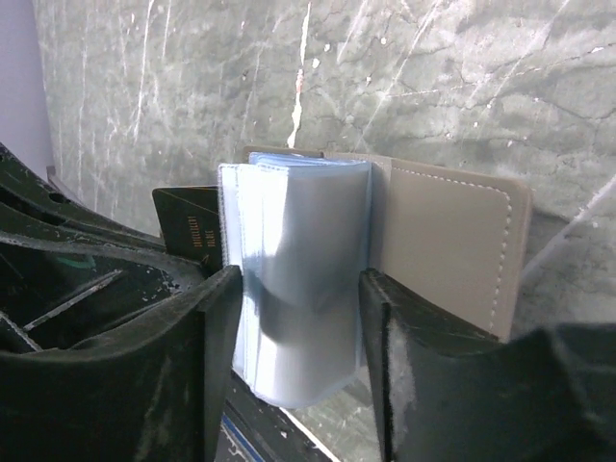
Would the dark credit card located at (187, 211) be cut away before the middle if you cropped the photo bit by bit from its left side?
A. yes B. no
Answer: A
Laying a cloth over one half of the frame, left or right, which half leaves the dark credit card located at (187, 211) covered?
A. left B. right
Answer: A
